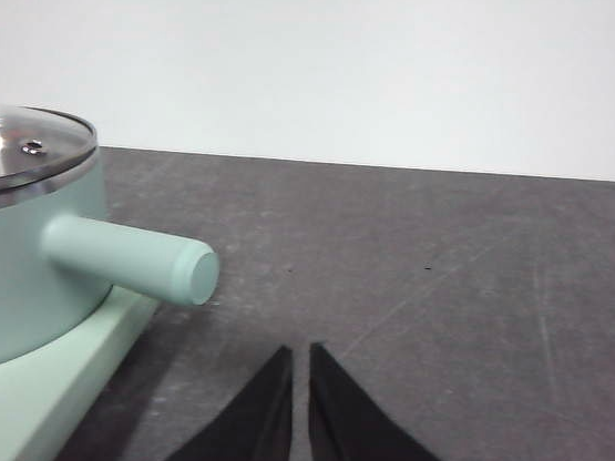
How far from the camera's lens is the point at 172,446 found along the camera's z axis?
272 millimetres

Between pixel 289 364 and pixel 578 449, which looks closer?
pixel 289 364

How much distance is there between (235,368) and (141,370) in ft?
0.200

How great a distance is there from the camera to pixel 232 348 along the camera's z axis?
1.142 feet

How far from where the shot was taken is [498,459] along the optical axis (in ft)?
0.902

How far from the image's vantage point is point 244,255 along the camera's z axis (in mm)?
471

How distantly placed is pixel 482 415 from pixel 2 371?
10.44 inches

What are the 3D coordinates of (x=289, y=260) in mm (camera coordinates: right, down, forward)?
(-17, 29, 466)

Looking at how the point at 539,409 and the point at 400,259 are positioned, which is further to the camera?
the point at 400,259

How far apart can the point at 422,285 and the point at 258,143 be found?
38.8cm

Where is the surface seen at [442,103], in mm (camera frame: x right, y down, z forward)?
(182, -171, 684)

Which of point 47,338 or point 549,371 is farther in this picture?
point 549,371

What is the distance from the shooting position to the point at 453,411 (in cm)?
30.5

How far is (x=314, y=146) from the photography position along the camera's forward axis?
2.392 feet

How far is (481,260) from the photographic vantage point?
0.481 metres

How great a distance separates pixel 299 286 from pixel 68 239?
22.0 cm

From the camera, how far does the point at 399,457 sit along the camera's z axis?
0.074 metres
